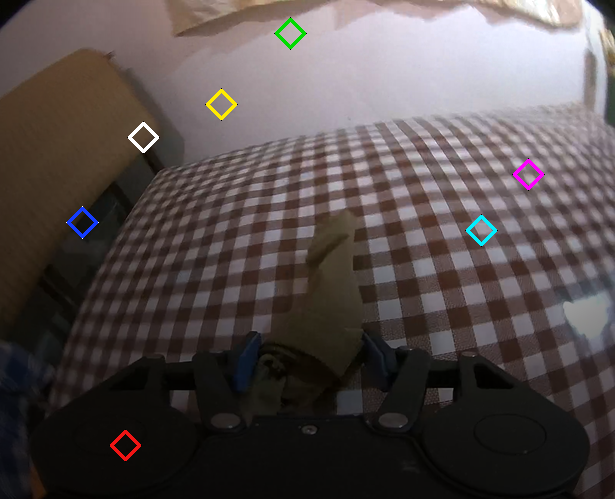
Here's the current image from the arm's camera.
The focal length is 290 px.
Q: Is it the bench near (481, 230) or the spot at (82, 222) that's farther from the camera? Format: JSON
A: {"value": "spot at (82, 222)"}
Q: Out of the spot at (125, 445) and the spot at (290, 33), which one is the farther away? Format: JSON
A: {"value": "spot at (290, 33)"}
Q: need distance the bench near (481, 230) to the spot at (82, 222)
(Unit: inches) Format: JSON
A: {"value_in": 32.0}
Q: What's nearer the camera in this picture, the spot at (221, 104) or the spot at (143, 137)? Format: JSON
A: {"value": "spot at (143, 137)"}
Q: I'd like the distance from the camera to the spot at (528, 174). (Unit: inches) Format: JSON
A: {"value_in": 8.5}
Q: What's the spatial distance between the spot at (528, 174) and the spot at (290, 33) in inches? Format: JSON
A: {"value_in": 27.6}
